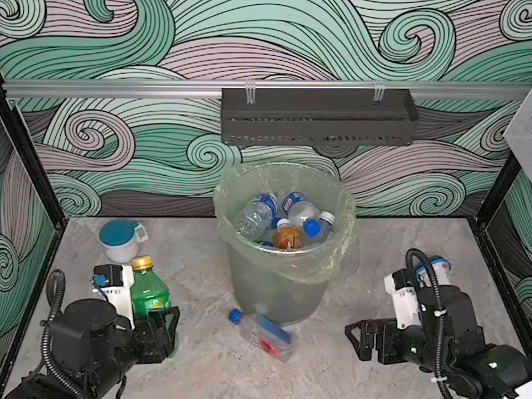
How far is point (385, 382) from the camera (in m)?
0.929
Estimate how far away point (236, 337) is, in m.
1.002
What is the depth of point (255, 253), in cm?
79.7
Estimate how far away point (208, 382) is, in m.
0.931
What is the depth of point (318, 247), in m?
0.792
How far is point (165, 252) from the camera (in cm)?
116.3
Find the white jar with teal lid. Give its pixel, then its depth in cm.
(120, 238), 109.5 cm
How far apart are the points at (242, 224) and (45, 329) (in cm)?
47.6
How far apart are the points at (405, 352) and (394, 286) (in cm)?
10.5
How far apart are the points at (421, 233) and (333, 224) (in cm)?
39.2
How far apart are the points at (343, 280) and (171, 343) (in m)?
0.574
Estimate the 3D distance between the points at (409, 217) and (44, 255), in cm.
101.0
